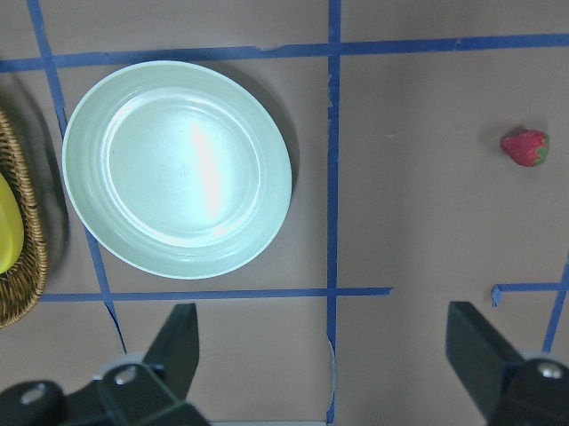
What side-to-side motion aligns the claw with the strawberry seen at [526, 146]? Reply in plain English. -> Centering the tool tip on the strawberry seen at [526, 146] calls for a sideways translation of 177mm to the right.
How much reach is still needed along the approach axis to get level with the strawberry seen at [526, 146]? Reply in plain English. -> The approach-axis offset between the TCP and the strawberry seen at [526, 146] is 201mm.
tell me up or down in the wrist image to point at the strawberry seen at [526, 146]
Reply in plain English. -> For the jaws to point directly at the strawberry seen at [526, 146], the camera frame direction is up.
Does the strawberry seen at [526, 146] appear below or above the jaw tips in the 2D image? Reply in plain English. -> The strawberry seen at [526, 146] appears above the jaw tips in the 2D image.
